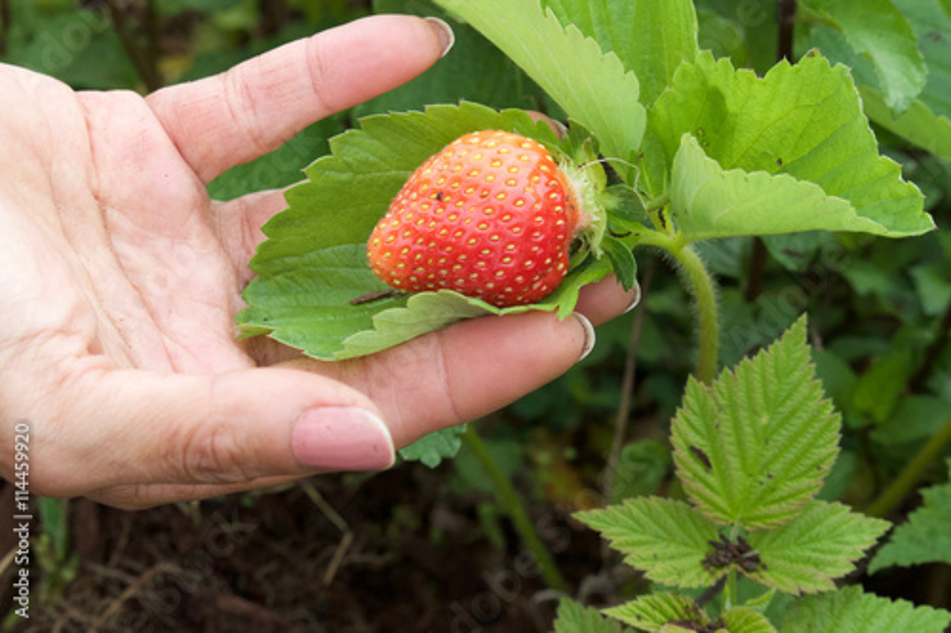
Q1. Depth-wise, which is further back, the ripe red strawberry or the green stem at [516, 512]?
Options: the green stem | the ripe red strawberry
A1. the green stem

Q2. What does the green stem at [516, 512] measure across? Report lengths in cm.
A2. 0.4 cm

Q3. How wide is the ripe red strawberry from the gripper's point of view?
Options: 4.9 cm | 3.1 cm | 7.7 cm | 12.4 cm
A3. 3.1 cm

Q4. Depth to the green leaf at [341, 232], please.
Options: 25.6 cm | 13.4 cm | 7.1 cm | 48.6 cm
A4. 25.6 cm

